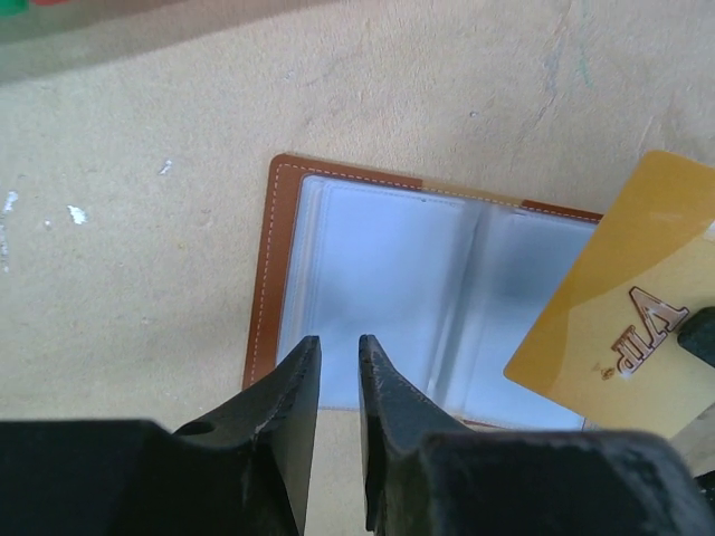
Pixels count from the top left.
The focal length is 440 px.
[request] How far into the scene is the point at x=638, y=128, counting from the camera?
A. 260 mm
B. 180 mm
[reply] B.
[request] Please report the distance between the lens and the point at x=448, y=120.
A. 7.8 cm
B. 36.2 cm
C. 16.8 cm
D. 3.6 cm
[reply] C.
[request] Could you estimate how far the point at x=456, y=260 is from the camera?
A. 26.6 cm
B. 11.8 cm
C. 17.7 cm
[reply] C.
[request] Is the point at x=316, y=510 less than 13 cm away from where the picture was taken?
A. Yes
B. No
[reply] B.
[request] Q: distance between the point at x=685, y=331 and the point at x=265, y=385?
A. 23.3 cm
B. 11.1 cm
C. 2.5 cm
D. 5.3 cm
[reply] B.
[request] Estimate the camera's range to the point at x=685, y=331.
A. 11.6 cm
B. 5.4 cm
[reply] A.
